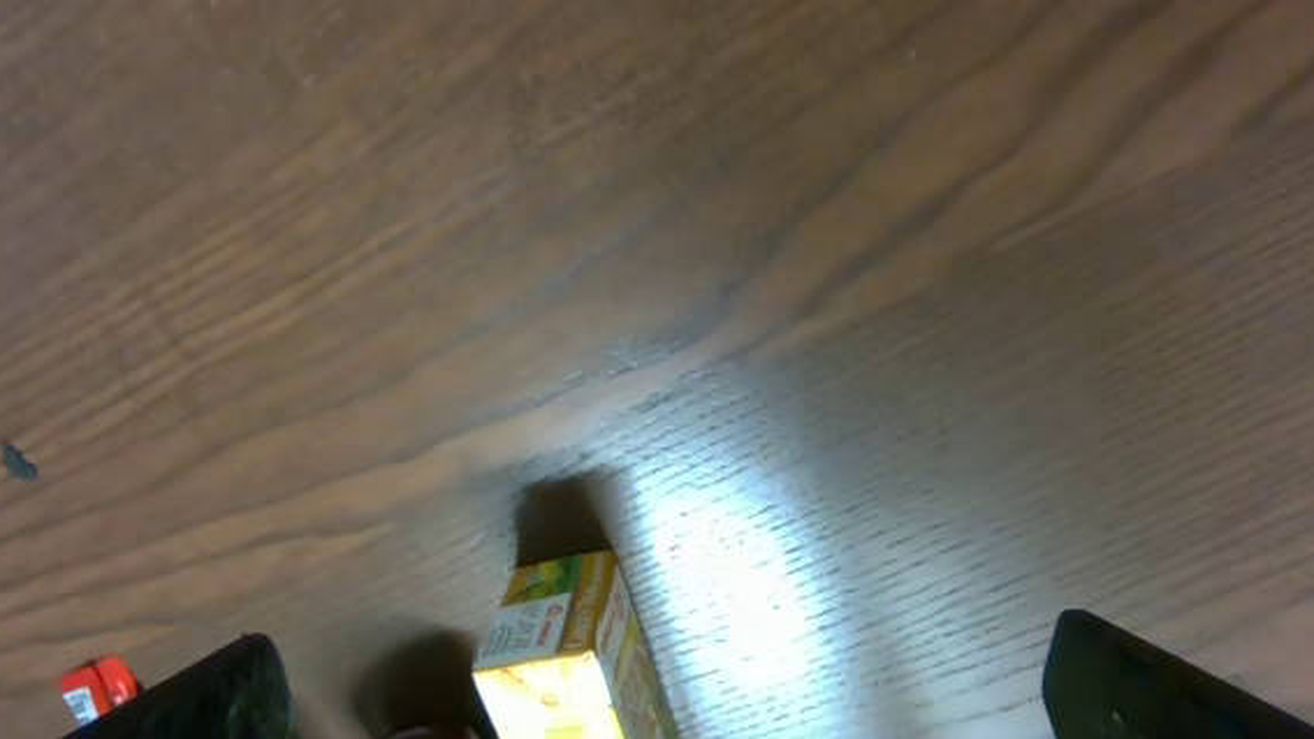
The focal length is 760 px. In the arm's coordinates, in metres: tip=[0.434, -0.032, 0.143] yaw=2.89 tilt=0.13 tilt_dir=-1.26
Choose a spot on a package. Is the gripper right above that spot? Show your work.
Package: at (566, 670)
Where the gripper would land: (684, 374)
Offset right in the image: about -0.030 m
Offset up in the image: about -0.075 m
Image right, in the arm's axes = (cos(yaw), sin(yaw)) = (cos(2.89), sin(2.89)) = (-0.969, 0.249)
Image up, in the arm's axes = (-sin(yaw), cos(yaw)) = (-0.249, -0.969)
Move = offset right * image right + offset up * image up = -0.030 * (-0.969, 0.249) + (-0.075) * (-0.249, -0.969) = (0.048, 0.065) m
Goal = tip + move = (0.434, -0.032) + (0.048, 0.065) = (0.482, 0.033) m
Length of the move = sqrt(0.048^2 + 0.065^2) = 0.081 m
Lined up (within 0.02 m)? 0.081 >= 0.02, so no
